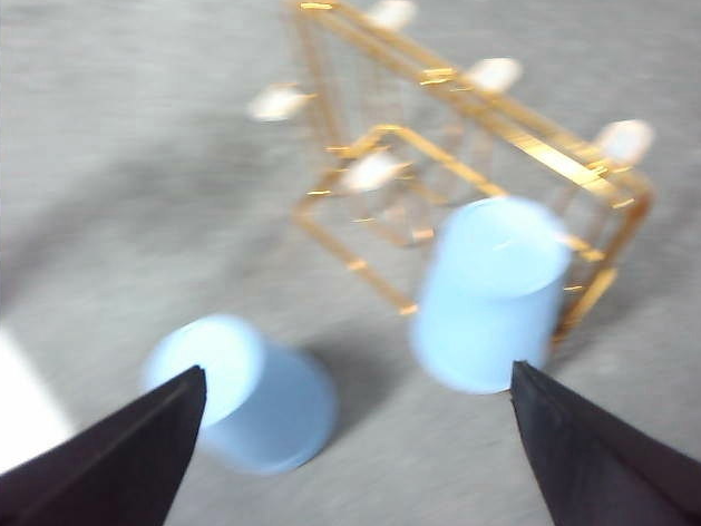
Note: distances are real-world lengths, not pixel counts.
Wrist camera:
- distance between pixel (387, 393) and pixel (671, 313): 20.5 cm
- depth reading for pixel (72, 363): 41.4 cm
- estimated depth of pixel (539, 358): 25.6 cm
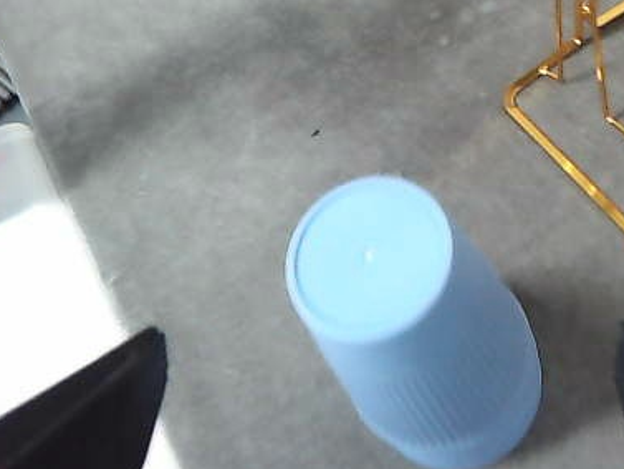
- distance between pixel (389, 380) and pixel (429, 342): 2.1 cm
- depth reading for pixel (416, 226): 23.8 cm
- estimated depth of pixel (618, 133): 38.6 cm
